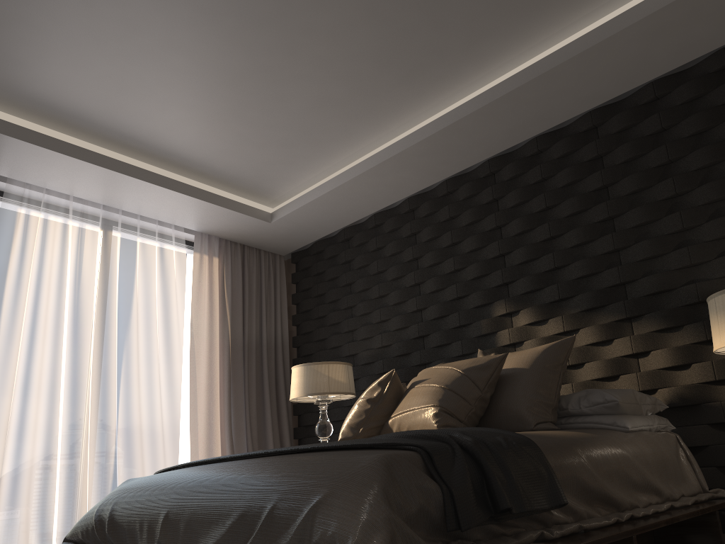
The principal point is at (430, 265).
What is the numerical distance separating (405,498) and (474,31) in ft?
8.21

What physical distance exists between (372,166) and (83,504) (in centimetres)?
287

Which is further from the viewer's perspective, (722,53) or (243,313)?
(243,313)

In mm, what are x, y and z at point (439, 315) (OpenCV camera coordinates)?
(58, 351, 4400)

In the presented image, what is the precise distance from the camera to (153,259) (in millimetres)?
4802

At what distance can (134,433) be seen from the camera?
4.36 m

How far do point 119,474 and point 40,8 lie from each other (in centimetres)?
298

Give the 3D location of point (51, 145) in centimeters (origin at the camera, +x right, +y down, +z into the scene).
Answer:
(-230, -73, 378)

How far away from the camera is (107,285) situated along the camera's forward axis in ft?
14.7

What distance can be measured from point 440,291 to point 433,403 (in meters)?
1.65

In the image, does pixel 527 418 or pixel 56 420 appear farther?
pixel 56 420

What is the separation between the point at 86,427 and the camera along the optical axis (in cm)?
407

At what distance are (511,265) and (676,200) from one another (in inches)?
44.2

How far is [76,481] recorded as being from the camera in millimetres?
3971

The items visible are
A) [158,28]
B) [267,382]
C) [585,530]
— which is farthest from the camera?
[267,382]

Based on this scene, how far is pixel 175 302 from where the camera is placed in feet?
16.0

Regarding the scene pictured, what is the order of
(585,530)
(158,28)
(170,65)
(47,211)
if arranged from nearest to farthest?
(585,530) → (158,28) → (170,65) → (47,211)

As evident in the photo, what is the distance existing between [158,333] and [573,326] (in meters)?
3.13

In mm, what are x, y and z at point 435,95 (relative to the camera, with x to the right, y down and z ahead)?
(31, -1054, 3852)

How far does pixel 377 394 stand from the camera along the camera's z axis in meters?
3.17

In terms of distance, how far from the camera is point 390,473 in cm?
167

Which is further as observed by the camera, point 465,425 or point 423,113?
point 423,113

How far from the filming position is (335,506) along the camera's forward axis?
159 cm
